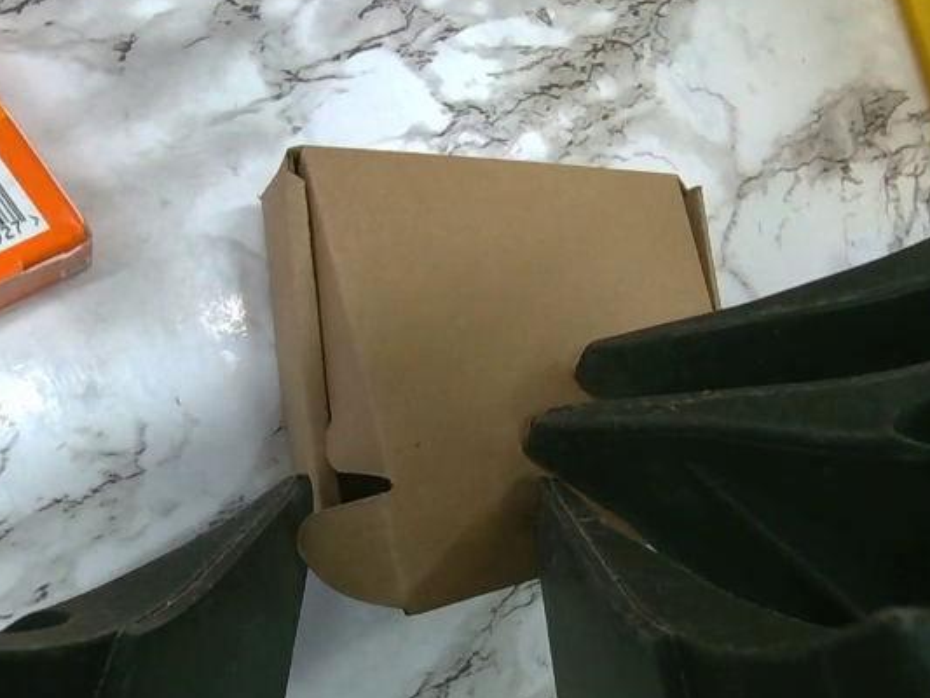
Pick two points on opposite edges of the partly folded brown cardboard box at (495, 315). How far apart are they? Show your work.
True size ≈ 10.6 cm
Endpoints: (482, 160), (518, 582)
Size in pixels = √((518 - 482)² + (582 - 160)²) = 424 px
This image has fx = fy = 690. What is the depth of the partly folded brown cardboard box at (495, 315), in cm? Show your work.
Distance = focal length · true size / size in pixels = 690 · 10.6 / 424 = 17.2 cm
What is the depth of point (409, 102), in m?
0.201
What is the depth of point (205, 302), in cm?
17.2
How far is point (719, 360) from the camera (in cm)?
14.7
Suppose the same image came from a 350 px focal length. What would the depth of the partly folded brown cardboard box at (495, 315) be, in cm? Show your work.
Distance = focal length · true size / size in pixels = 350 · 10.6 / 424 = 8.8 cm
